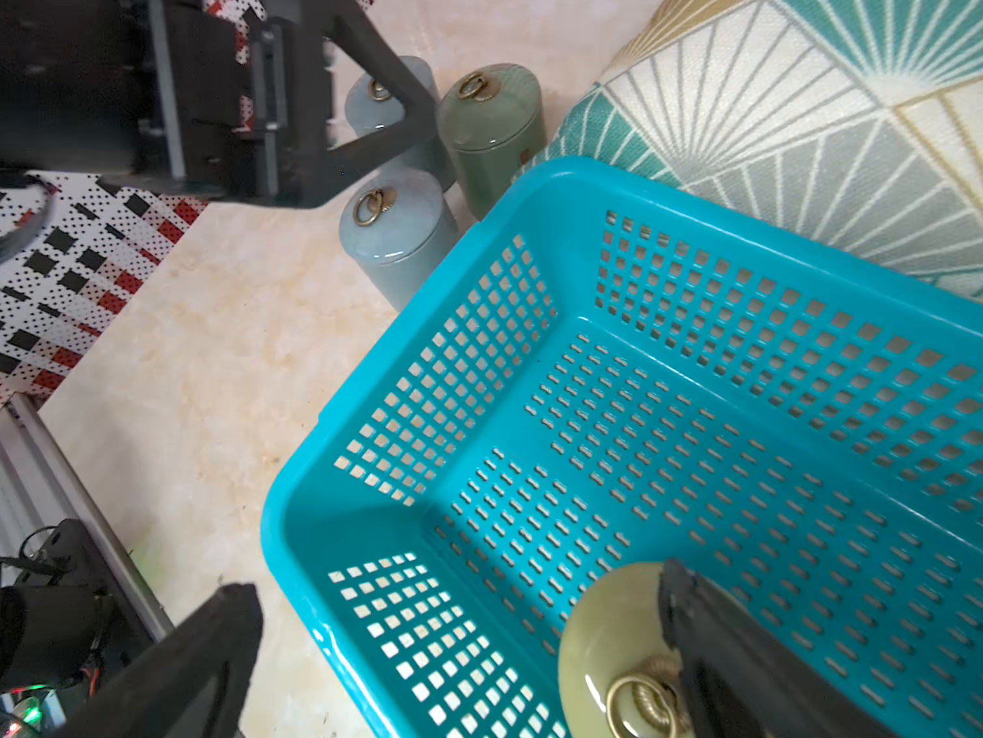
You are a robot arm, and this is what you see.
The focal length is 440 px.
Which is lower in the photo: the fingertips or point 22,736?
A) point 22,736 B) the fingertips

A) point 22,736

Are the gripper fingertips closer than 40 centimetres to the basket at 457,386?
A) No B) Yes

B) Yes

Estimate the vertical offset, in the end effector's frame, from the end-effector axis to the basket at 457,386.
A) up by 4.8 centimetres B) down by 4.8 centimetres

B) down by 4.8 centimetres

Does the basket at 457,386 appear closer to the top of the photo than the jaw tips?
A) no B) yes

B) yes

